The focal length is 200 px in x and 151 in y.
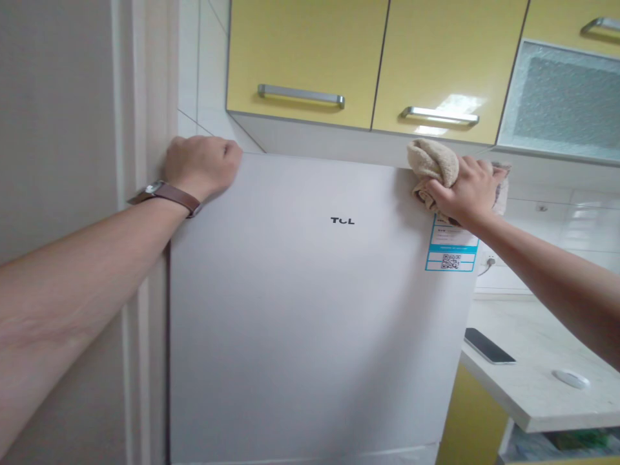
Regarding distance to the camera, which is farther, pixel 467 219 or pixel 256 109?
pixel 256 109

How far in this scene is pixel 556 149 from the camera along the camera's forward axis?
45.4 cm

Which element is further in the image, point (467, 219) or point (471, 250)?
point (471, 250)

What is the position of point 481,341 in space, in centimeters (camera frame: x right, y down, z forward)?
(54.1, 45.7, 52.6)

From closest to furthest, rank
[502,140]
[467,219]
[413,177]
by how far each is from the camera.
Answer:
[467,219], [413,177], [502,140]

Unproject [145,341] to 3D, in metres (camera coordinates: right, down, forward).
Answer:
(-0.255, 0.232, 0.374)

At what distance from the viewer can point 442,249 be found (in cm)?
31.9

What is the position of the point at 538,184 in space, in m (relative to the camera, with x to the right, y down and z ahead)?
(1.124, -0.317, 0.789)

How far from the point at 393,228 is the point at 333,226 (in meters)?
0.102

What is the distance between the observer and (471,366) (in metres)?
0.456

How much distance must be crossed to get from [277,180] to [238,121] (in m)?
0.360

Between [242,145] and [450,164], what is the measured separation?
0.520 meters

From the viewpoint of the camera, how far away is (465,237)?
315mm

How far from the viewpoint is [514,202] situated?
2.720 ft

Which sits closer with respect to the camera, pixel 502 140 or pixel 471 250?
pixel 471 250

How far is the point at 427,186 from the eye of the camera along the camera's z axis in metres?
0.271

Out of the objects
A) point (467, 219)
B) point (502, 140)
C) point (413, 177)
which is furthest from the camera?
point (502, 140)

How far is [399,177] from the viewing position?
30.5cm

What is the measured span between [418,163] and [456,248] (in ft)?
0.682

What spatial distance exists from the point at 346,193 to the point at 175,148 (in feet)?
0.797

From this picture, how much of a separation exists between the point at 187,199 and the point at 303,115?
0.421 meters

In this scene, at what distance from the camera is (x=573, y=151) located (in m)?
0.452

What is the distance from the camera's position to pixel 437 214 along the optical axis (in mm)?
308
